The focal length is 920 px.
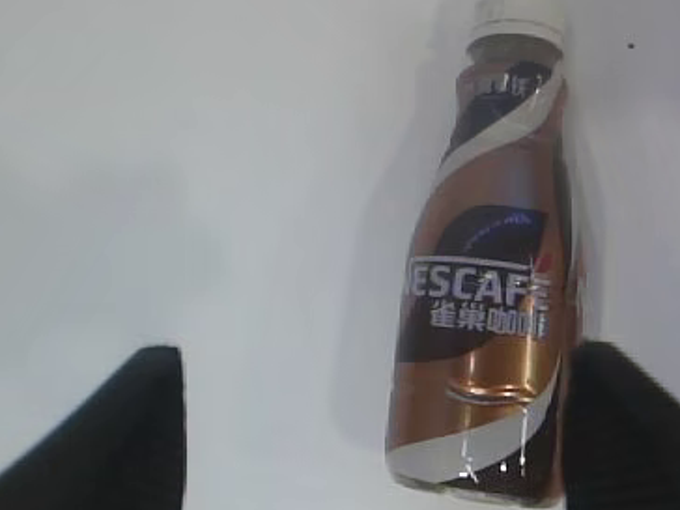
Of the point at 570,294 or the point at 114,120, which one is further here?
the point at 114,120

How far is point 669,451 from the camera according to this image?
91 millimetres

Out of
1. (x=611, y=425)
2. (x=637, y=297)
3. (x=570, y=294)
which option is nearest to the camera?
(x=611, y=425)

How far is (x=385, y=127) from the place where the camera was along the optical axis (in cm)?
33.9

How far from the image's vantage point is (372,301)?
1.102ft

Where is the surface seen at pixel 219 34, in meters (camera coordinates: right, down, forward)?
(-0.047, -0.086, 0.352)

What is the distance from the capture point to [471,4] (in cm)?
33.8

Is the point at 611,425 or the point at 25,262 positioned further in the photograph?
the point at 25,262

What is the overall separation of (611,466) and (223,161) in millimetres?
264

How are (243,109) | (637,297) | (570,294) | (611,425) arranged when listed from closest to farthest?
(611,425) → (570,294) → (637,297) → (243,109)

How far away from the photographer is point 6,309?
357 millimetres

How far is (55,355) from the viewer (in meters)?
0.35

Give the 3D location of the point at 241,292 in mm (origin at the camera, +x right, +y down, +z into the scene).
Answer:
(-36, 14, 343)

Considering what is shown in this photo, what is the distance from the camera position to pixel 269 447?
0.34 m

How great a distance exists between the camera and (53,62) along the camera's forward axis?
36.2cm

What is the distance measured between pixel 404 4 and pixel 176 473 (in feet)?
0.85

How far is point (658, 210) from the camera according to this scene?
32.3cm

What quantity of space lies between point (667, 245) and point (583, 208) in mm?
31

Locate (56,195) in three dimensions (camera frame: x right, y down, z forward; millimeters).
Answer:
(-109, -23, 357)

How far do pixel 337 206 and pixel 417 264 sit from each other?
0.196ft

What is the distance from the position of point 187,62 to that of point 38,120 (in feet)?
0.21

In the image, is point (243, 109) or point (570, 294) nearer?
point (570, 294)

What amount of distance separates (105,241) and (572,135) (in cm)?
17.9
